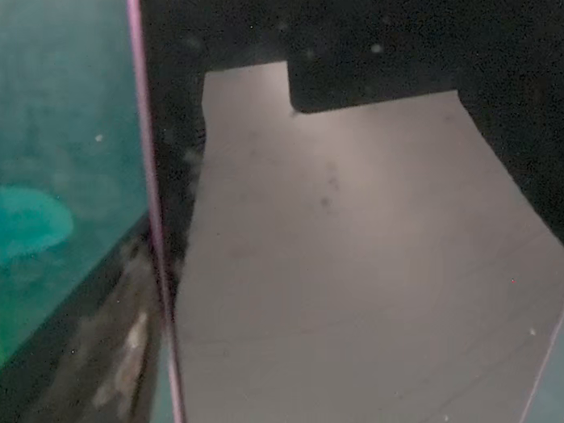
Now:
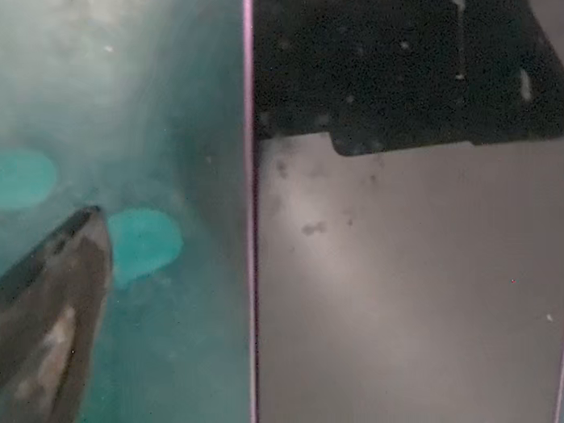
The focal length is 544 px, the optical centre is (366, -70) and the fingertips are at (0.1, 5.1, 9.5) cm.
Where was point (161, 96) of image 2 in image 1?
[23, 61]
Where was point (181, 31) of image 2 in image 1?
out of view
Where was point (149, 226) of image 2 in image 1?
[27, 205]
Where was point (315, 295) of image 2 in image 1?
[246, 283]
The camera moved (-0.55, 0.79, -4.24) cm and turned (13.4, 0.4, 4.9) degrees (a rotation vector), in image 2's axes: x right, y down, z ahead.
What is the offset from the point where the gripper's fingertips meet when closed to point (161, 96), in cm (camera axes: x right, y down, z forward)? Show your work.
In image 1: (23, 61)
Lens distortion: small
With the camera's turn undone = (23, 61) rotated by (-13.4, -0.4, -4.9) degrees = (3, 241)
Shift in x = 3 - 161 = -158 px
Pixels from centre = 3 - 366 = -363 px
Depth = (focal length * move right - pixels from centre * move ahead) / shift = (544 * (-0.55) - (-363) * (-4.24)) / (-158) = (-299.2 - 1539.12) / (-158) = -1838.32 / (-158) = 11.6 cm
Right of the camera ≈ -4.4 cm
Down from the camera ≈ 3.3 cm
Offset = (right, down, depth) - fingertips = (-4.4, 3.3, 11.6) - (0.1, 5.1, 9.5) = (-4.5, -1.8, 2.1) cm
If I closed now, would that point be between the fingertips? no
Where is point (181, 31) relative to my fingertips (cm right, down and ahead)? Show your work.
In image 1: out of view, so can't triangulate
Estimated depth ≈ 11.2 cm
Right of the camera ≈ -3.8 cm
Down from the camera ≈ 1.9 cm
Offset = (right, down, depth) - fingertips = (-3.8, 1.9, 11.2) - (0.1, 5.1, 9.5) = (-3.9, -3.2, 1.7) cm
If I closed now, would that point be between the fingertips? no
